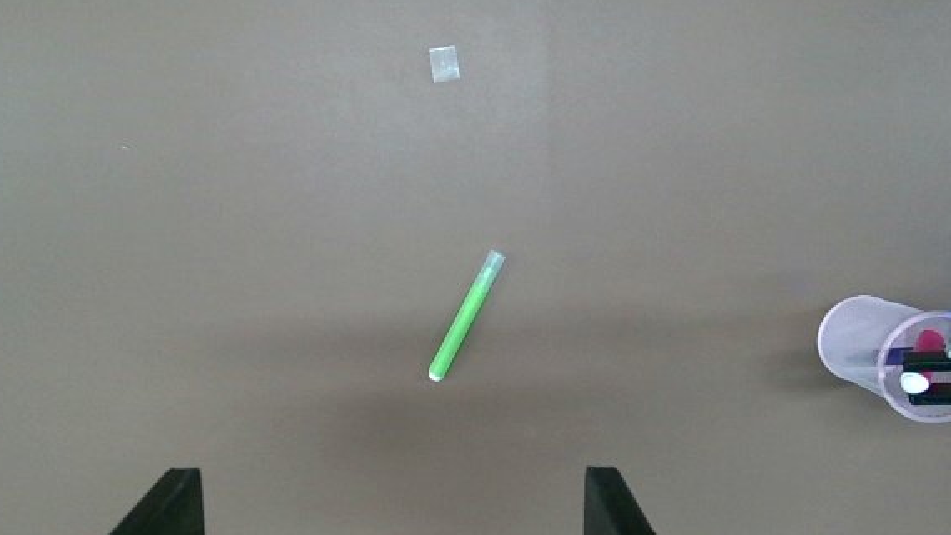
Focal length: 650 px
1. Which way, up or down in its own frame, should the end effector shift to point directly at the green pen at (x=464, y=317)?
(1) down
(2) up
1
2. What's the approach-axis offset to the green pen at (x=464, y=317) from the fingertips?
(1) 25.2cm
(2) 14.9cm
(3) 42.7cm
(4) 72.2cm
3
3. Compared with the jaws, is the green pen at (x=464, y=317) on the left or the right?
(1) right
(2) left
1
